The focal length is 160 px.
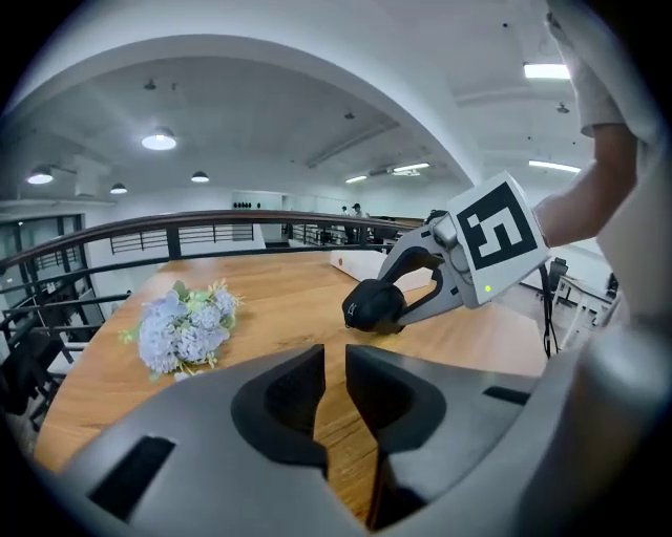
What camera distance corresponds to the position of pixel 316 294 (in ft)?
1.33

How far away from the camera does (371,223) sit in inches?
49.26

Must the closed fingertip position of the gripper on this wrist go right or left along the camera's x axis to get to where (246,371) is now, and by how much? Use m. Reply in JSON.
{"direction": "left", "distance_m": 0.053}

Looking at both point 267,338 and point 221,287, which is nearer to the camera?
point 221,287

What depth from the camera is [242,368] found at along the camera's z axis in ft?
0.22

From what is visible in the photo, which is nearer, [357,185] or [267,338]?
[267,338]

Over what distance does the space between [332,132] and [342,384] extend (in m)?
4.60

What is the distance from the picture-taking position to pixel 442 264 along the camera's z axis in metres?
0.15

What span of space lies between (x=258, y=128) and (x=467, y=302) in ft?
15.56

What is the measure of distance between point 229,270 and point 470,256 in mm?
636

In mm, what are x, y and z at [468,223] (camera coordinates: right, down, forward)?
(110, -36, 105)

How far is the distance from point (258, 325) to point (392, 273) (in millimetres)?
240

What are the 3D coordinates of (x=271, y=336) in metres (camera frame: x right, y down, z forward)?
(-0.103, 0.113, 0.239)

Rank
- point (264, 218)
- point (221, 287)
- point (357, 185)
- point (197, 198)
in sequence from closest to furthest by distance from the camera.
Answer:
1. point (221, 287)
2. point (264, 218)
3. point (197, 198)
4. point (357, 185)

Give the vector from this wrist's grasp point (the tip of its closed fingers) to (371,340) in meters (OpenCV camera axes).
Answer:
(0.055, 0.070, 0.141)

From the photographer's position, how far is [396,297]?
0.603 ft

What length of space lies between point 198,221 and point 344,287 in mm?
791

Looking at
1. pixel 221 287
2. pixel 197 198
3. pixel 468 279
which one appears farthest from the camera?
pixel 197 198

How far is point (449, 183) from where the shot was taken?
3.81 m

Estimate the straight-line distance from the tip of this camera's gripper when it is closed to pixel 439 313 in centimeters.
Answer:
11.9

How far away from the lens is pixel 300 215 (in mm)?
935

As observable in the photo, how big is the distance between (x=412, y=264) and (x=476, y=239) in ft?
0.36

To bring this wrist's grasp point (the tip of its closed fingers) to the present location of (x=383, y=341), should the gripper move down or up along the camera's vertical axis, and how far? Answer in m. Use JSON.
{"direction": "down", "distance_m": 0.073}

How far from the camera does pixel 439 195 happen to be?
412.5 cm

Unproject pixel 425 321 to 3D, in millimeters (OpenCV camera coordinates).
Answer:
(202, 119, 312)

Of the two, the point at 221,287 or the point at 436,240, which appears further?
the point at 221,287

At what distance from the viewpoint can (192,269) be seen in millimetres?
480
